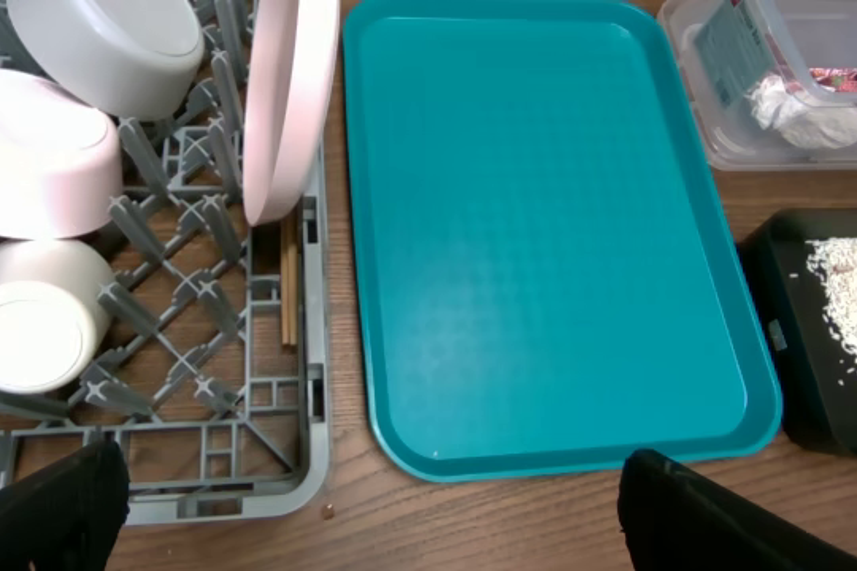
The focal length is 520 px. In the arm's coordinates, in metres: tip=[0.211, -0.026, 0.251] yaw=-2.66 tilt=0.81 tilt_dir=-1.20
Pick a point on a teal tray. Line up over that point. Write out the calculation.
Teal tray: at (567, 346)
Going straight down, the gripper lands at: (329, 471)
Gap right in the picture ≈ 0.172 m
Gap up in the picture ≈ 0.088 m
Picture right, in the arm's axes = (cos(yaw), sin(yaw)) = (cos(-2.66), sin(-2.66)) = (-0.886, -0.463)
Picture up, in the arm's axes = (-sin(yaw), cos(yaw)) = (0.463, -0.886)
Move = gap right * picture right + gap up * picture up = 0.172 * (-0.886, -0.463) + 0.088 * (0.463, -0.886) = (-0.112, -0.158) m
Goal = tip + move = (0.211, -0.026) + (-0.112, -0.158) = (0.099, -0.184) m
Length of the move = sqrt((-0.112)^2 + (-0.158)^2) = 0.194 m
Lined up before moving (within 0.02 m)? 0.194 >= 0.02, so no
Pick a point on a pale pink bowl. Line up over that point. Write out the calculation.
Pale pink bowl: at (5, 156)
Going straight down, the gripper lands at: (329, 471)
Gap right in the picture ≈ -0.177 m
Gap up in the picture ≈ 0.152 m
Picture right, in the arm's axes = (cos(yaw), sin(yaw)) = (cos(-2.66), sin(-2.66)) = (-0.886, -0.463)
Picture up, in the arm's axes = (-sin(yaw), cos(yaw)) = (0.463, -0.886)
Move = gap right * picture right + gap up * picture up = -0.177 * (-0.886, -0.463) + 0.152 * (0.463, -0.886) = (0.227, -0.053) m
Goal = tip + move = (0.211, -0.026) + (0.227, -0.053) = (0.438, -0.079) m
Length of the move = sqrt(0.227^2 + (-0.053)^2) = 0.233 m
Lined up before moving (within 0.02 m)? 0.233 >= 0.02, so no
